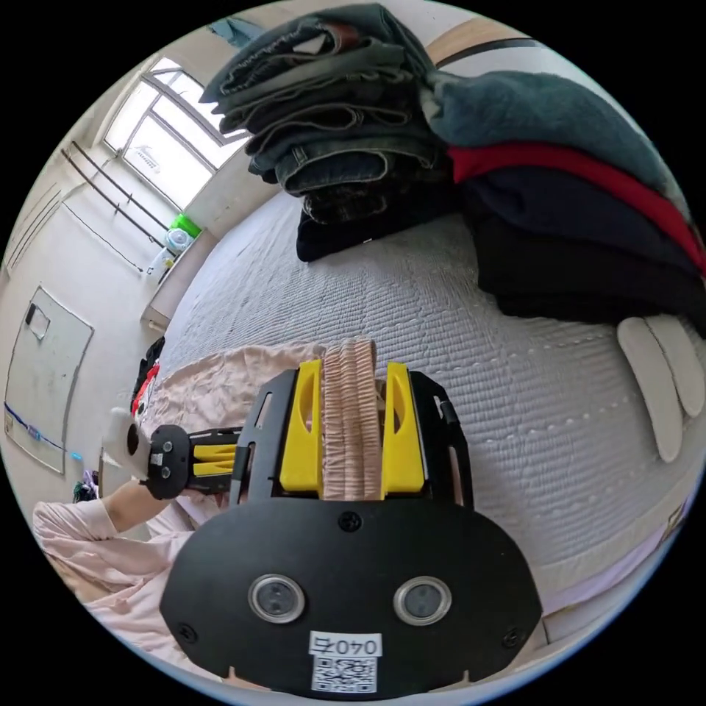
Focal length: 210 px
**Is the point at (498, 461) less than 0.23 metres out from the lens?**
Yep

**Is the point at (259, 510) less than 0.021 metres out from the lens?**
Nope

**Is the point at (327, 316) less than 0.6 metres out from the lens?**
Yep

